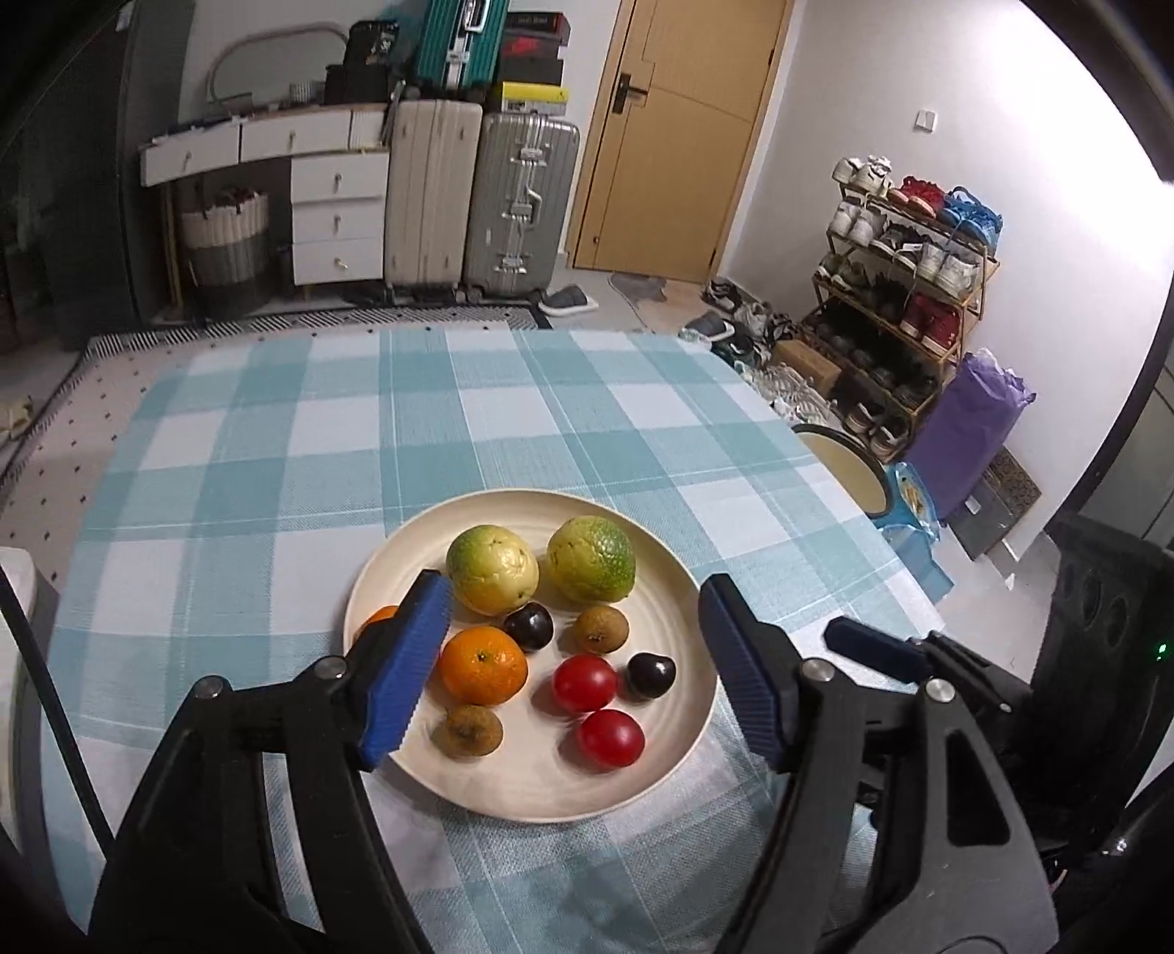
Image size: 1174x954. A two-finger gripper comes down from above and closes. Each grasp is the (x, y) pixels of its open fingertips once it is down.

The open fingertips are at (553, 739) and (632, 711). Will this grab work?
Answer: Yes

